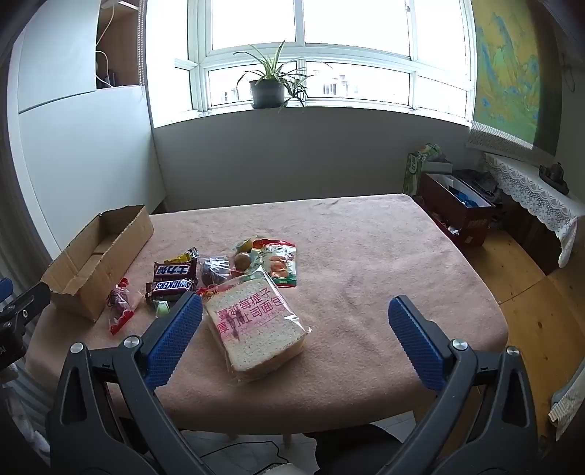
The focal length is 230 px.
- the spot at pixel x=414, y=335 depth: 7.5 centimetres.
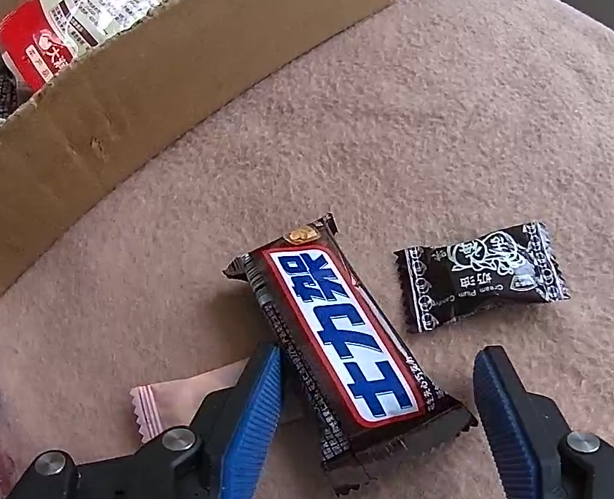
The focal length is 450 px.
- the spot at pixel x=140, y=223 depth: 16.0 centimetres.
